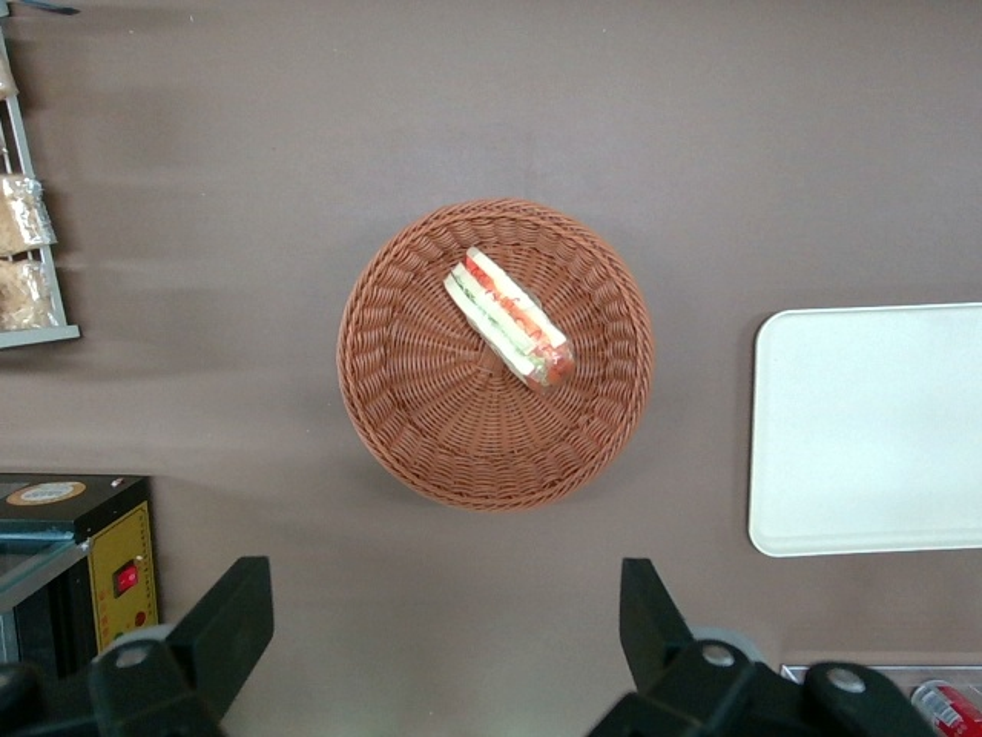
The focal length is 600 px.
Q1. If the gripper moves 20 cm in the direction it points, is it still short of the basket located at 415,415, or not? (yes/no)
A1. Yes.

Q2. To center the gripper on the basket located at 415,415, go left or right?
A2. Left.

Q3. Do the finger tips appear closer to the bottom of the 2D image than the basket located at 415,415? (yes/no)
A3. Yes.

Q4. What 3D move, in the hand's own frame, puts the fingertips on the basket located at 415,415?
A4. Left by 6.6 cm, down by 5.9 cm and forward by 43.5 cm.

